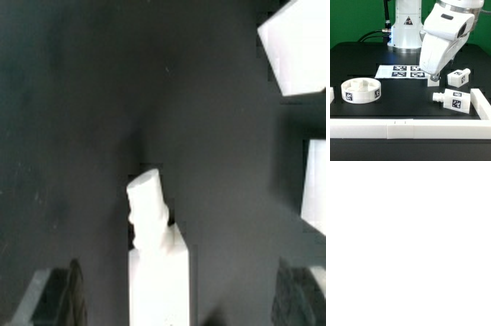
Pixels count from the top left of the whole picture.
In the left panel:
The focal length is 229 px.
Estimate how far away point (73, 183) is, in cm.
15.3
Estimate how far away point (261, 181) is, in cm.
17.6
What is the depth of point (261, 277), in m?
0.181
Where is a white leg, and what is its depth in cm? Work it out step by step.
Pixel: (157, 248)
Opposite edges: (135, 248), (187, 247)
Span in the image = √((187 - 135)² + (248 - 247)²) = 52 px
Physical span ≈ 3.2 cm
Depth = focal length · physical span / span in the image = 229 · 3.2 / 52 = 14.1 cm
